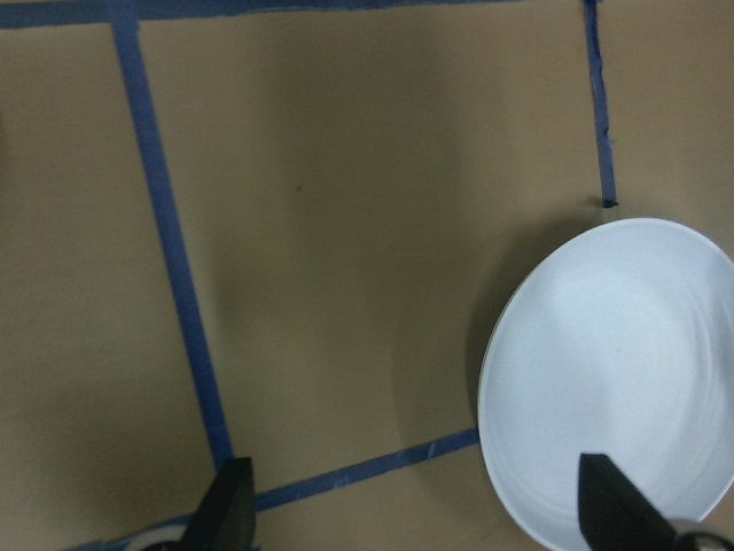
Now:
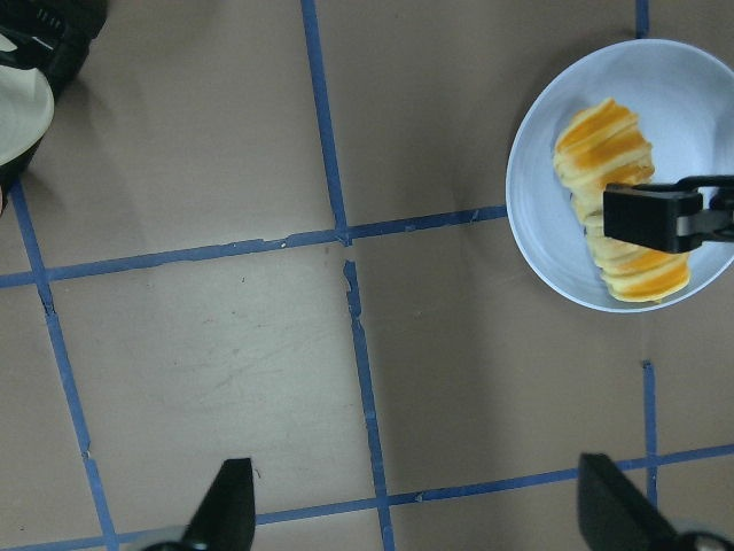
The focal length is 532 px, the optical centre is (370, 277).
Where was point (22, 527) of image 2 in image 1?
out of view
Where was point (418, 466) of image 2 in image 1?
out of view
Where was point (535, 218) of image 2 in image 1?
[512, 440]
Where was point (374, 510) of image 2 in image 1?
out of view
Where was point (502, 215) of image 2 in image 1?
[469, 437]
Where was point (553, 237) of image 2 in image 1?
[535, 458]
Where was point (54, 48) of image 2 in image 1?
out of view
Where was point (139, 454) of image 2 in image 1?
out of view
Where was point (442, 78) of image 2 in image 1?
[377, 263]
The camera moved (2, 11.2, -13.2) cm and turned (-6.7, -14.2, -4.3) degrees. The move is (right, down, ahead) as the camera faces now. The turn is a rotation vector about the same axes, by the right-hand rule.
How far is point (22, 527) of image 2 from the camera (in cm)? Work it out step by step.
In image 1: out of view, so can't triangulate
Depth by eye ≈ 45.9 cm
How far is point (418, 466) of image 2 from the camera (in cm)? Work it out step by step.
In image 1: out of view, so can't triangulate
Depth by eye ≈ 46.2 cm
